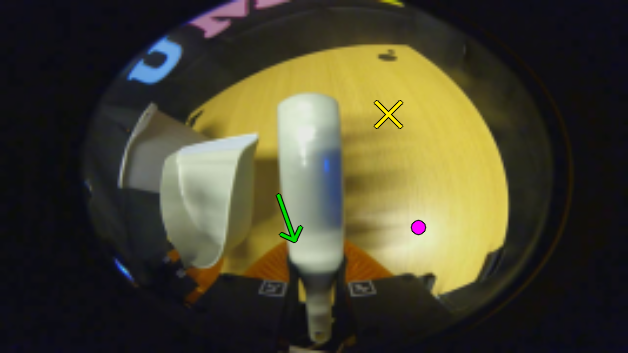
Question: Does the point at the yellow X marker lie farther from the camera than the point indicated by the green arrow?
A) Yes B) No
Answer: A)

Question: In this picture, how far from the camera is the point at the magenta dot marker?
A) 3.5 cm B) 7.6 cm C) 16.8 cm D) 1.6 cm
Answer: C)

